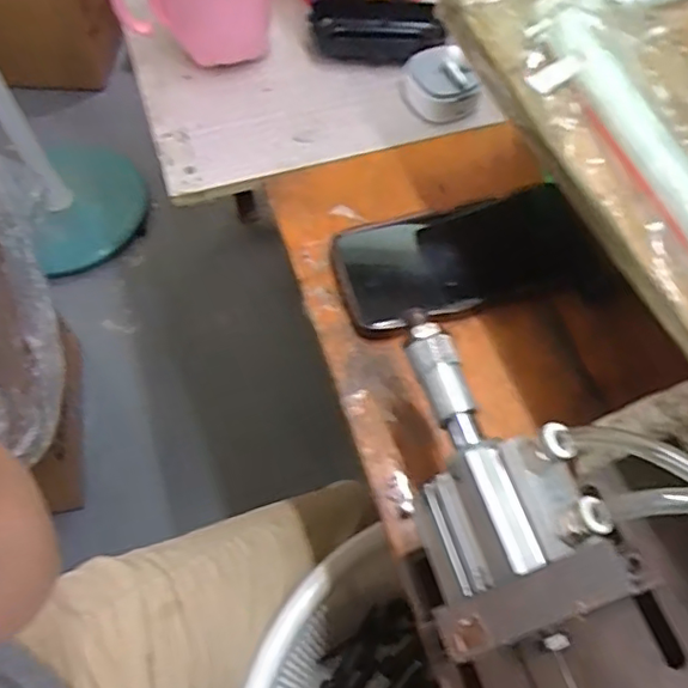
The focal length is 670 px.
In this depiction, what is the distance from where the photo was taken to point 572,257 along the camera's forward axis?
16.22 inches

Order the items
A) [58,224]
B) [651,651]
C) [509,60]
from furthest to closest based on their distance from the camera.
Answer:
[58,224] > [509,60] > [651,651]

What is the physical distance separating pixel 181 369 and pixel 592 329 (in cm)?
98.7

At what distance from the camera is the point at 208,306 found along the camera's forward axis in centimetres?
132.6

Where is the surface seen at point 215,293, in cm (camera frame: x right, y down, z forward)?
(-25.0, -9.9, 133.5)

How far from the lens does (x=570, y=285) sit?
0.408m

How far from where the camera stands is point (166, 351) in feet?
4.206

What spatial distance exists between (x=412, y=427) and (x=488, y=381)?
5.8 cm

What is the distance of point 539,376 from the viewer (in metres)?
0.398

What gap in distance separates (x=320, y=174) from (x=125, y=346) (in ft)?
2.917

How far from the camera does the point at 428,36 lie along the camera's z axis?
0.516m

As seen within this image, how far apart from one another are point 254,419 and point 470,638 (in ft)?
3.410

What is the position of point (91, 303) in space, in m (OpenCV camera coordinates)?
(-0.469, -0.077, 1.287)

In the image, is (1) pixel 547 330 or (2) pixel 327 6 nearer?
(1) pixel 547 330

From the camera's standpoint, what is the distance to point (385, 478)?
368 mm

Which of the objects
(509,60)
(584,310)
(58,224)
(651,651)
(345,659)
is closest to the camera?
(651,651)

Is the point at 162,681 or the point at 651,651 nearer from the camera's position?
the point at 651,651

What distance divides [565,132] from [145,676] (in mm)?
407

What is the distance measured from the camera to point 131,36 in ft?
1.667

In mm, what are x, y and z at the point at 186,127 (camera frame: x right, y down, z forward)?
(-116, -160, 500)

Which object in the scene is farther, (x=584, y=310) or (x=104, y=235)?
(x=104, y=235)

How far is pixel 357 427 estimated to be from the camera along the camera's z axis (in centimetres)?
38.5

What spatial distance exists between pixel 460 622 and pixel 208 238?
1.183 metres
